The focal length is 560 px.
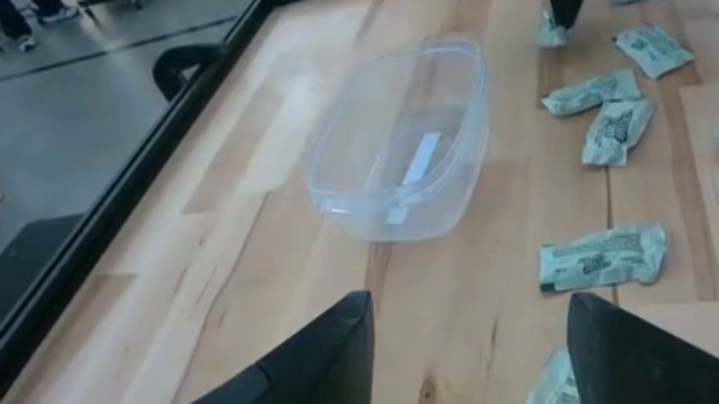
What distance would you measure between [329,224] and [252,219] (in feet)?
0.211

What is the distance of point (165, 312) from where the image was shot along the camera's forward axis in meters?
0.363

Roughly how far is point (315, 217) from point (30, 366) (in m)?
0.204

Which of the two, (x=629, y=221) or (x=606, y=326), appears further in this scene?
(x=629, y=221)

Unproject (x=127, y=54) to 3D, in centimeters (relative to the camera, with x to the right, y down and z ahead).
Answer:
(-134.3, -86.1, 347.2)

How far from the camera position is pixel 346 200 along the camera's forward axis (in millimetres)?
297

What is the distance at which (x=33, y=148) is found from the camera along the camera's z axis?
118.38 inches

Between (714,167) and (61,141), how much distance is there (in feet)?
10.283

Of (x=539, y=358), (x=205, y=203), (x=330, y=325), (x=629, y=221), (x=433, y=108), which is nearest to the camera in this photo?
(x=330, y=325)

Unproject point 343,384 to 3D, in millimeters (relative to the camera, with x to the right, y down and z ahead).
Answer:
(-2, 26, 79)

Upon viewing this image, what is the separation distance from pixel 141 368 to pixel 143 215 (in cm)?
15.4

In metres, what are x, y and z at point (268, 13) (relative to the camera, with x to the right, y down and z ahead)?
(-0.103, -0.218, 0.670)

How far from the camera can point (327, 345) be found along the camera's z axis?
80 millimetres

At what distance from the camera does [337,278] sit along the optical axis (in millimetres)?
323

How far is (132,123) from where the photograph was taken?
2761mm

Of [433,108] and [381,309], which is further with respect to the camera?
[433,108]

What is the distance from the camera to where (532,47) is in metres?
0.413

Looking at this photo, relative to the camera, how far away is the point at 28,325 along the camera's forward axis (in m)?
0.389

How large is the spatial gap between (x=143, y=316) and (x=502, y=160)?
0.246 meters

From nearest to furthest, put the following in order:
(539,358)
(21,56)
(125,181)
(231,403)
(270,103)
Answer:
1. (231,403)
2. (539,358)
3. (125,181)
4. (270,103)
5. (21,56)

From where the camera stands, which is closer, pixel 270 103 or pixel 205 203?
pixel 205 203

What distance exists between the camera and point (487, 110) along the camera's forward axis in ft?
1.224

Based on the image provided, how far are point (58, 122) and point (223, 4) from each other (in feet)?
3.684
